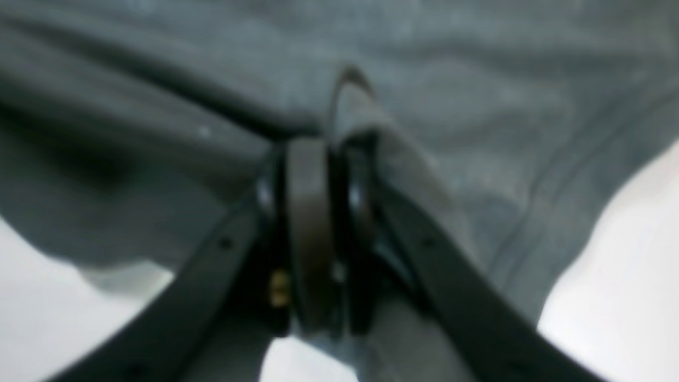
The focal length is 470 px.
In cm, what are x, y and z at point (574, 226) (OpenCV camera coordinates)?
(9.0, 1.4, 18.0)

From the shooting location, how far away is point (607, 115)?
0.176 metres

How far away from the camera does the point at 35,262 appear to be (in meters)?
0.201

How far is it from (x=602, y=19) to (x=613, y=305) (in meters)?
0.118

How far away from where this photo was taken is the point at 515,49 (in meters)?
0.178

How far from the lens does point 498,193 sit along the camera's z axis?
0.579ft

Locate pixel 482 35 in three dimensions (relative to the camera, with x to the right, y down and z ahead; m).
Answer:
(0.054, -0.058, 0.178)

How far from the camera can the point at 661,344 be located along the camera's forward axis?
0.669ft

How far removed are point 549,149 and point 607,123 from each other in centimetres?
2.3

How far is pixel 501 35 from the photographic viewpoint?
178 mm

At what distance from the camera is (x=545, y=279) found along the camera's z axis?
0.181 meters

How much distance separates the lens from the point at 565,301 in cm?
20.2

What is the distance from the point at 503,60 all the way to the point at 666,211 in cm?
9.7

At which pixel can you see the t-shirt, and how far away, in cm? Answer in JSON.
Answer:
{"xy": [296, 11], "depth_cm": 18.2}

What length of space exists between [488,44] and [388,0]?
4.1 cm
